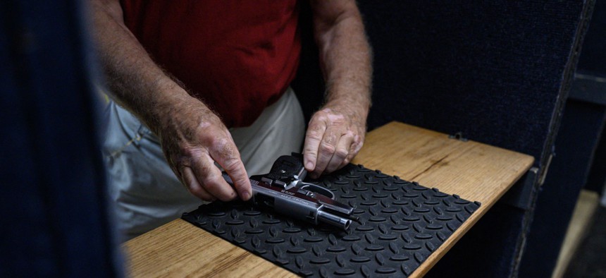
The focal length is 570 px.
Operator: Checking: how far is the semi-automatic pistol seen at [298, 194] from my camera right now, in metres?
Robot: The camera is 0.688 metres from the semi-automatic pistol seen at [298, 194].
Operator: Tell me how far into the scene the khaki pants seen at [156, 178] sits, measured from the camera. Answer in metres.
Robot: 1.059 metres.
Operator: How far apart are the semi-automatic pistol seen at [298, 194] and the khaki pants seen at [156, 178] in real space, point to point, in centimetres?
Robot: About 45.7 centimetres, straight-line.
